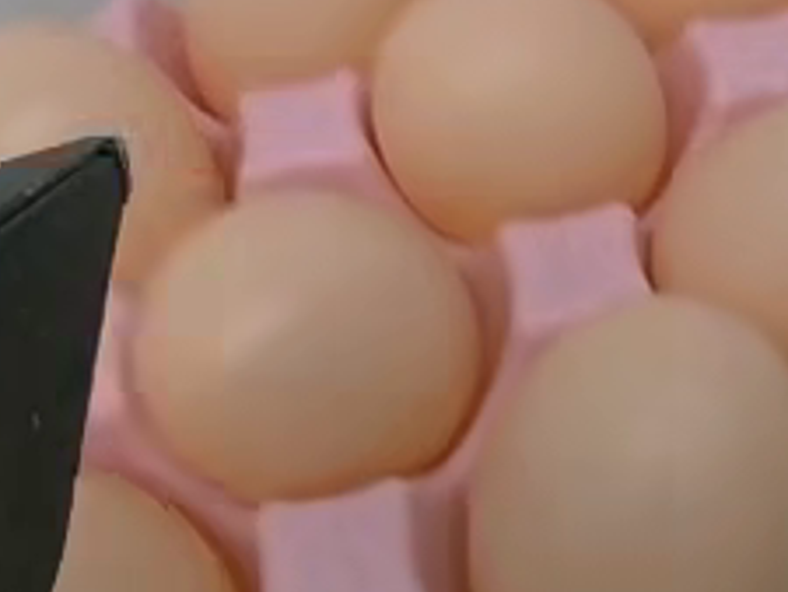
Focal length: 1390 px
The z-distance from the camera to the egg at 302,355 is 150 mm.
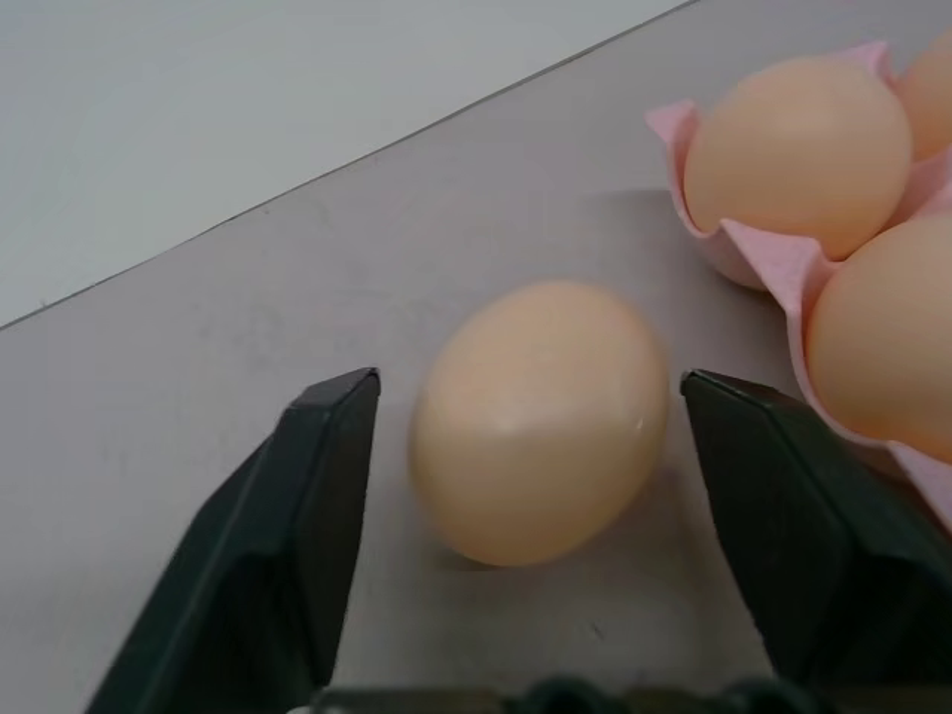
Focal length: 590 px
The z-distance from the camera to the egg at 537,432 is 83 mm.
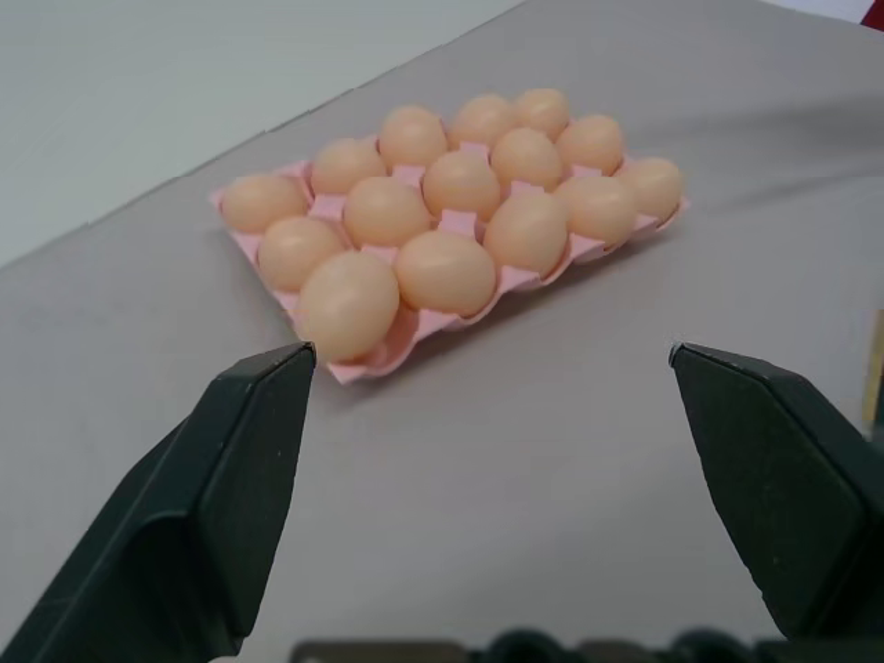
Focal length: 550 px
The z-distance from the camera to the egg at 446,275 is 227 mm.
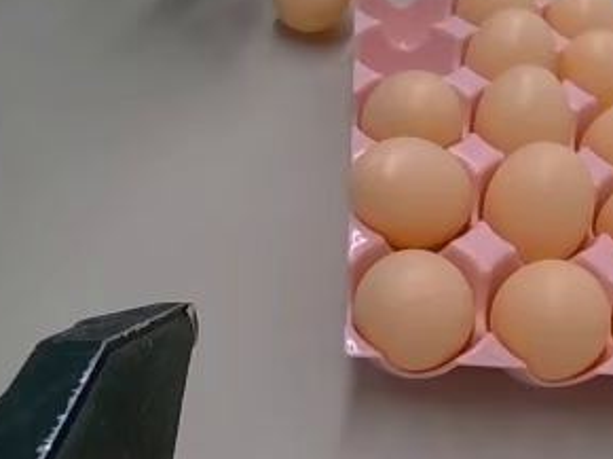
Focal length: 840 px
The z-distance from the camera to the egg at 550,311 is 261 mm.
